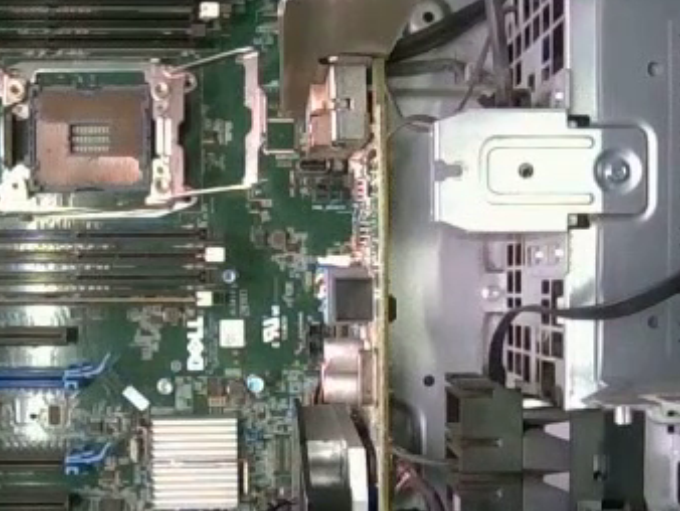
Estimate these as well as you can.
Let me know the depth of the grey drive cage at [662, 174]. (Unit: mm) No need to be exact. Format: JSON
Answer: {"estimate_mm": 323}
I need to know if the gpu at [341, 477] is closer than 90 millimetres to the camera. Format: JSON
Answer: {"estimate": false}
Of the green motherboard at [61, 256] and pixel [636, 328], which has the smaller depth? Format: JSON
Answer: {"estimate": "pixel [636, 328]"}
How far is pixel [620, 336] from where the picture was taken? (Unit: mm) No need to be exact. Format: JSON
Answer: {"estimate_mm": 317}
